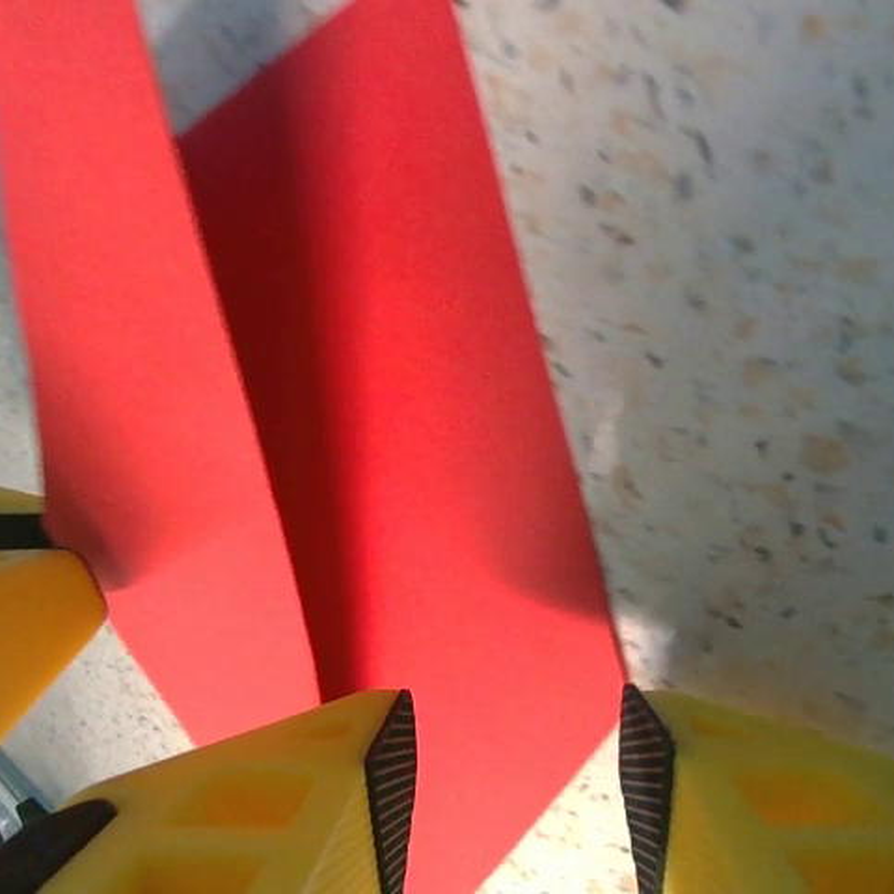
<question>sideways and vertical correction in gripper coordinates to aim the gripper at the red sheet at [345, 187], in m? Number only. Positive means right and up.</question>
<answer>-0.024, 0.061</answer>
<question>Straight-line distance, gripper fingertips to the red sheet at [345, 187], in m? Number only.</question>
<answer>0.076</answer>
